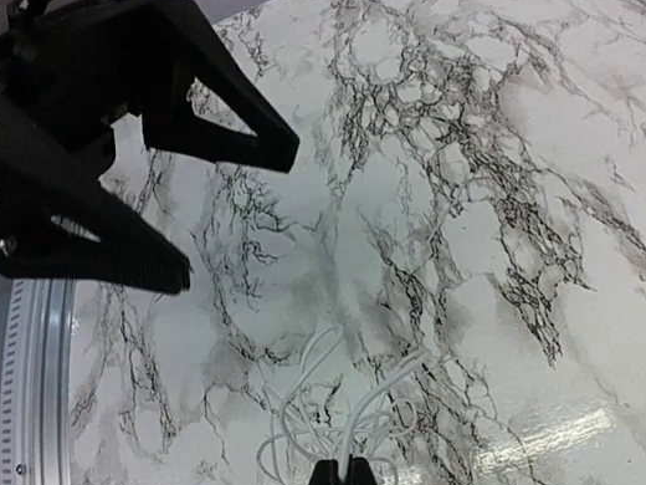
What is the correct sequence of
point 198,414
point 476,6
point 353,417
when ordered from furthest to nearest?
point 476,6 > point 198,414 > point 353,417

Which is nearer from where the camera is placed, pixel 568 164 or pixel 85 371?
pixel 568 164

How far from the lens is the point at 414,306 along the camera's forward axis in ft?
0.888

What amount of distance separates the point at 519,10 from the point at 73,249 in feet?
1.528

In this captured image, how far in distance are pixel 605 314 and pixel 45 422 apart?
18.31 inches

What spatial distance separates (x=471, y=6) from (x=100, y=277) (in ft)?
1.501

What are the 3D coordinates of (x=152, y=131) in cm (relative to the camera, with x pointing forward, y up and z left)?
(17.3, 4.9, 7.4)

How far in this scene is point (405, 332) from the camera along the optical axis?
26.4 centimetres

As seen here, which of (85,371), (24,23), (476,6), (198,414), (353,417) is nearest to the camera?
(24,23)

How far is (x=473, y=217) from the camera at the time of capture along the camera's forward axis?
0.287 metres

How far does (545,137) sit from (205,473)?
13.92 inches

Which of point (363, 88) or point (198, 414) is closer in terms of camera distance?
point (198, 414)

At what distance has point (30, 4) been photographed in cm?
11.4

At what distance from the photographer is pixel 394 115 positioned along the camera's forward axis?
1.169ft

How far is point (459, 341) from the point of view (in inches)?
9.87

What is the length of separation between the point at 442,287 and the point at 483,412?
0.277 ft

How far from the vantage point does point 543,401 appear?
21.6 cm

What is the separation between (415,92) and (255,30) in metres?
0.261

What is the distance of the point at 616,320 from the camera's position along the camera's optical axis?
222 mm

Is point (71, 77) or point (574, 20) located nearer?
point (71, 77)

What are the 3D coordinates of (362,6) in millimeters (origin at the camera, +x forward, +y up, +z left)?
(459, 281, -44)

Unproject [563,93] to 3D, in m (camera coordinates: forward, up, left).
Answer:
(0.315, 0.130, -0.205)

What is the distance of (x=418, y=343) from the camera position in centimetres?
25.8
